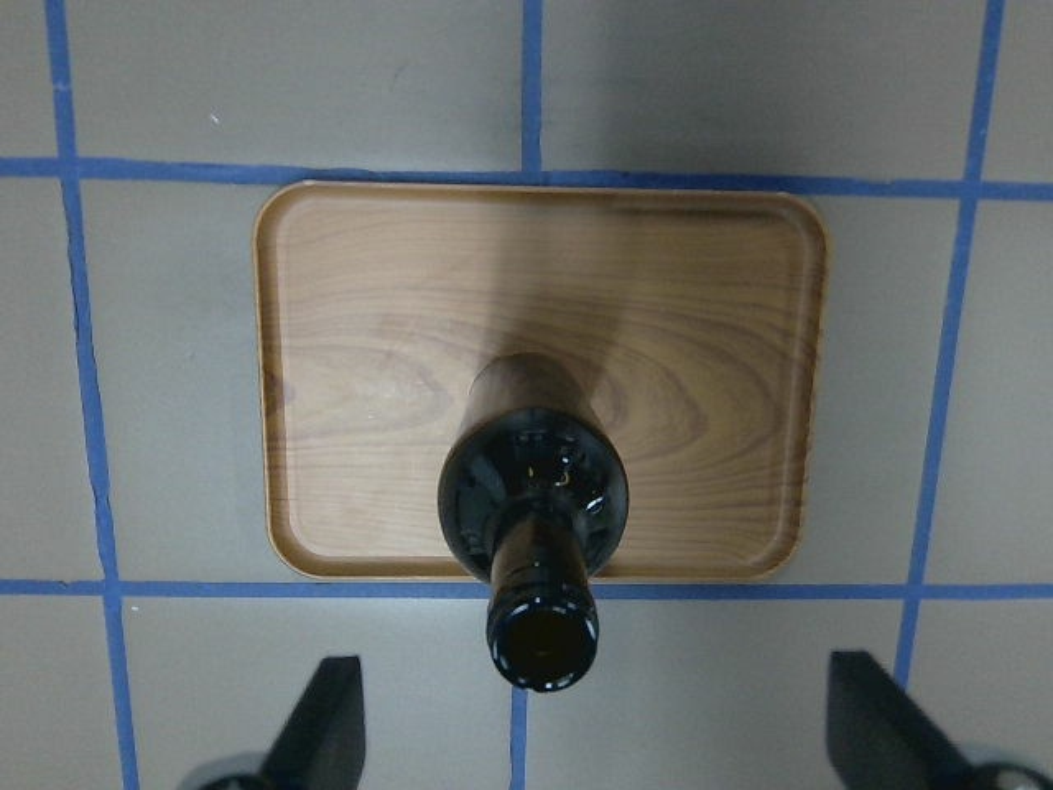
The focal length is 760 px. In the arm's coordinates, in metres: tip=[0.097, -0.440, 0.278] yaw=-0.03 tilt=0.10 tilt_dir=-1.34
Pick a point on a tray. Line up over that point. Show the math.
Tray: pixel (678, 300)
Going straight down, the gripper lands at: (568, 554)
Offset right in the image ≈ 0.077 m
Offset up in the image ≈ 0.055 m
Image right, in the arm's axes = (cos(yaw), sin(yaw)) = (cos(-0.03), sin(-0.03)) = (1.000, -0.030)
Image up, in the arm's axes = (-sin(yaw), cos(yaw)) = (0.030, 1.000)
Move = offset right × image right + offset up × image up = 0.077 × (1.000, -0.030) + 0.055 × (0.030, 1.000) = (0.079, 0.053) m
Goal = tip + move = (0.097, -0.440) + (0.079, 0.053) = (0.176, -0.387) m
Length of the move = √(0.079² + 0.053²) = 0.095 m
Lined up before moving (within 0.02 m)? 0.095 ≥ 0.02, so no
